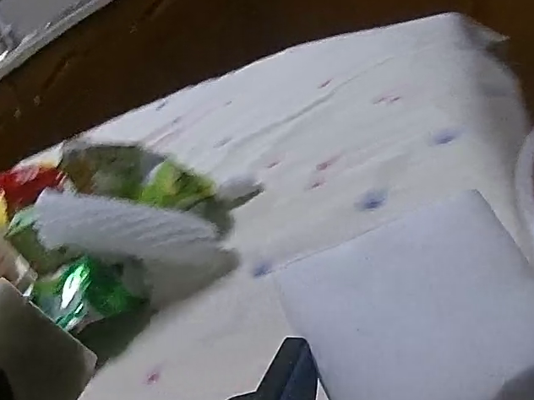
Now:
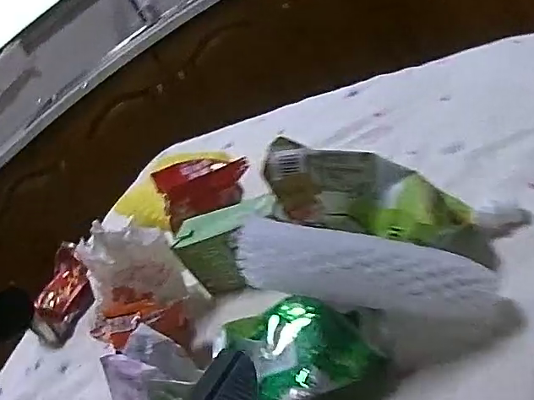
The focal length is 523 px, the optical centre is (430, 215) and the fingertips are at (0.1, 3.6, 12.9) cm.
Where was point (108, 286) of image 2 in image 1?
out of view
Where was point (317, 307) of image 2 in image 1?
[89, 259]
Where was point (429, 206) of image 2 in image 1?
[174, 181]
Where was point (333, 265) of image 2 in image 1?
[92, 220]
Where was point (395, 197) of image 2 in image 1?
[153, 177]
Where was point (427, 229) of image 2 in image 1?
[171, 198]
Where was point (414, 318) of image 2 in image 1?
[156, 263]
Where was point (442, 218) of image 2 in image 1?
[186, 190]
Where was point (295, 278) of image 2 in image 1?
[68, 234]
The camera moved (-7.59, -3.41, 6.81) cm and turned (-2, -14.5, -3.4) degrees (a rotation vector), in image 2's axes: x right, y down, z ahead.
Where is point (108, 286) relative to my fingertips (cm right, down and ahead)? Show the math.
Same point in image 1: out of view, so can't triangulate
Depth ≈ 28.6 cm
Right of the camera ≈ -20.6 cm
Down from the camera ≈ 4.6 cm
Offset = (right, down, depth) - fingertips = (-20.6, 4.6, 28.6) - (0.1, 3.6, 12.9) = (-20.7, 1.0, 15.7) cm
Between the fingers? no
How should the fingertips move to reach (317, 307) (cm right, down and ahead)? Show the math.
Same point in image 1: (89, 259)
Lens distortion: significant, but it mostly cancels in the depth
With the camera's turn undone = (89, 259) rotated by (2, 14.5, 3.4) degrees = (253, 222)
Shift in y = 222 - 307 = -85 px
Pixels from centre = 222 - 215 = 7 px
Depth = (focal length * move down - pixels from centre * move ahead) / shift = (523 * (-3.41) - 7 * 6.81) / (-85) = (-1783.43 - 47.67) / (-85) = -1831.1 / (-85) = 21.5 cm
Right of the camera ≈ -4.8 cm
Down from the camera ≈ 3.9 cm
Offset = (right, down, depth) - fingertips = (-4.8, 3.9, 21.5) - (0.1, 3.6, 12.9) = (-4.9, 0.3, 8.6) cm
Between the fingers? no
